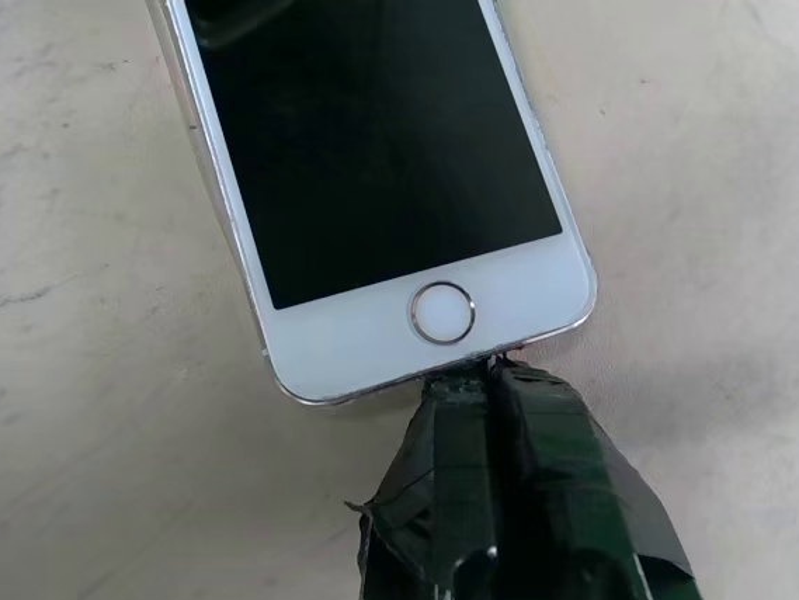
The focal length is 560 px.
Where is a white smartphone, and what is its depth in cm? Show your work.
Location: (385, 186)
Edge pixels: (218, 212), (529, 108)
Span in the image = sqrt((529 - 218)^2 + (212 - 108)^2) = 328 px
Real span: about 6.1 cm
Depth = focal length * real span / span in the image = 560 * 6.1 / 328 = 10.4 cm
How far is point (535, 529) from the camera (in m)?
0.062
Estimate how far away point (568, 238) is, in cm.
10.4
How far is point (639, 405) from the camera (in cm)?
11.1
